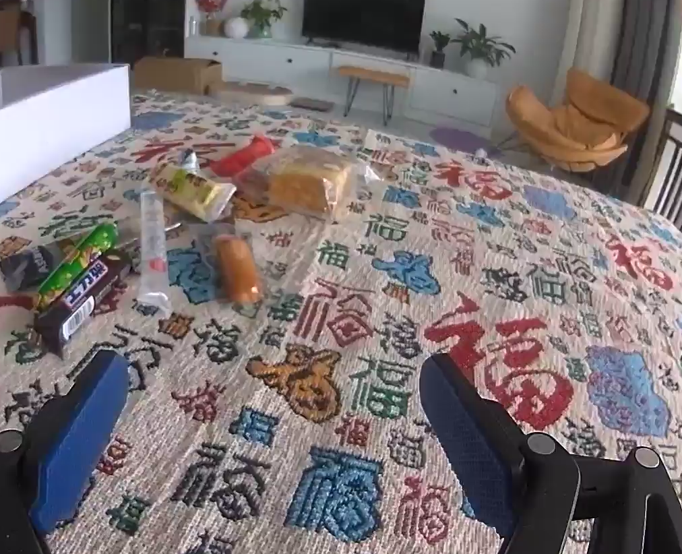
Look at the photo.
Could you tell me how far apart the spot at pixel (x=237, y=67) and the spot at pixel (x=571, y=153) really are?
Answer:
239.9 cm
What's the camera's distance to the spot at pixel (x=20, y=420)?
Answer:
17.1 cm
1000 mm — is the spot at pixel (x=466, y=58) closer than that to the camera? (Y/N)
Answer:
N
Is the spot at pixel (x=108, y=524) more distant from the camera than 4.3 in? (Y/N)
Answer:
Y
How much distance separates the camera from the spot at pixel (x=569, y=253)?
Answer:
43.9 cm
